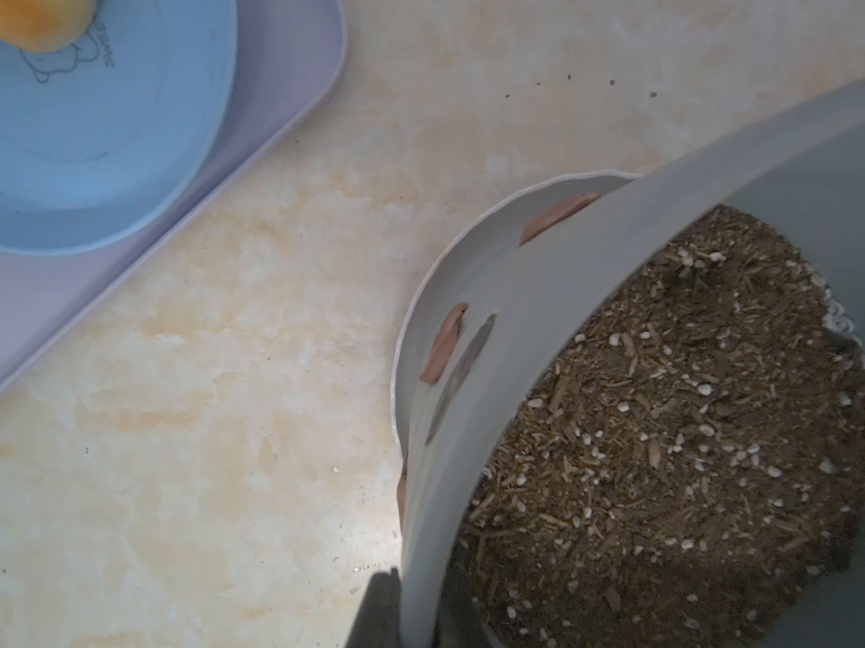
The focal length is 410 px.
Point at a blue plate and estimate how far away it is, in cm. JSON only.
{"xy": [39, 152], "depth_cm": 20.6}
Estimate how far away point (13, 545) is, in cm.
25.1
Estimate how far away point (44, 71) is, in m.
0.200
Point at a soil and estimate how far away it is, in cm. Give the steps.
Pixel: (684, 470)
Edges: (502, 641), (848, 321)
Span in the image = sqrt((848 - 502)**2 + (641 - 321)**2) = 471 px
True span ~ 14.7 cm
Distance from the camera = focal length * true span / span in the image = 410 * 14.7 / 471 = 12.8 cm
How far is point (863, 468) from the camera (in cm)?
13.4
